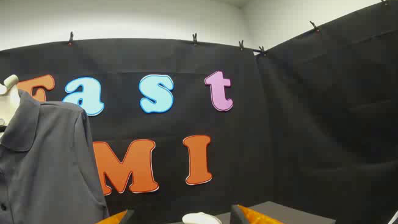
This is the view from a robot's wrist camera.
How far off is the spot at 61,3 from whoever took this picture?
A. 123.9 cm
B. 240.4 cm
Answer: A.
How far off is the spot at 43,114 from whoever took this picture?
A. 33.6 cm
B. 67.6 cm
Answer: A.
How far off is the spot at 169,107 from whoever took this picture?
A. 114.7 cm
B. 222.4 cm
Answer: A.
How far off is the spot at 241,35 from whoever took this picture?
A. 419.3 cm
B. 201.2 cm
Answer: B.
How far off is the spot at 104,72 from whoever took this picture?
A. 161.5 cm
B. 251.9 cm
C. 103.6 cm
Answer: C.
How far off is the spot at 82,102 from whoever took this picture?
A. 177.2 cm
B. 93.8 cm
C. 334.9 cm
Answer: B.
